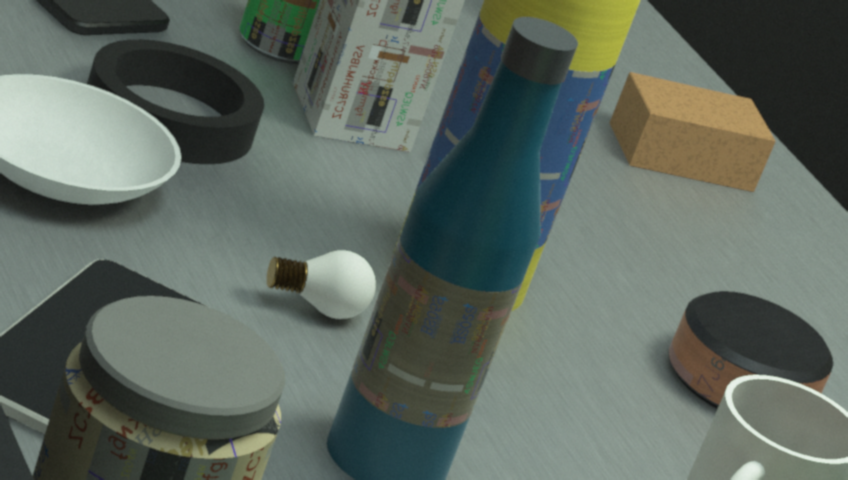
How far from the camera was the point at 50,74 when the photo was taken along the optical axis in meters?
1.488

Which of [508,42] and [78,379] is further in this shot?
[508,42]

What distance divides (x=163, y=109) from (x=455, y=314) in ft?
1.063

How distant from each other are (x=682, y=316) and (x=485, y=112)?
0.987 ft

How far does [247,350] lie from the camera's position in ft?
3.436

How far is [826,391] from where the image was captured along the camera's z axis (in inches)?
57.15

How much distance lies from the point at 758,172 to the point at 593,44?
1.136 feet

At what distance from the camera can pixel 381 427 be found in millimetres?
1207

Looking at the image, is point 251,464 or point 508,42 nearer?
point 251,464

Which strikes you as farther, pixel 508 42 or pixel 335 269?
pixel 335 269

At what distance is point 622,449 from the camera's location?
1.325 metres

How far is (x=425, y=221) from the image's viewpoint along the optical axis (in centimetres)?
116.8

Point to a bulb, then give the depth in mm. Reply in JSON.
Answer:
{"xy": [327, 282], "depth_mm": 1328}

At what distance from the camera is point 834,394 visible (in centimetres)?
145.2

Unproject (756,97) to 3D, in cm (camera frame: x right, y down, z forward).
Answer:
(53.9, -23.1, 424.6)

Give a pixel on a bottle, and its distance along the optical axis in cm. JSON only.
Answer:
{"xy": [454, 276], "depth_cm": 116.8}

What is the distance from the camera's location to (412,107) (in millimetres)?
1531

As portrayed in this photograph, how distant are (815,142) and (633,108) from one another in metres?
2.564

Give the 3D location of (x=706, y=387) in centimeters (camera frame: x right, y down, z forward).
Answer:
(15.0, 7.8, 138.9)
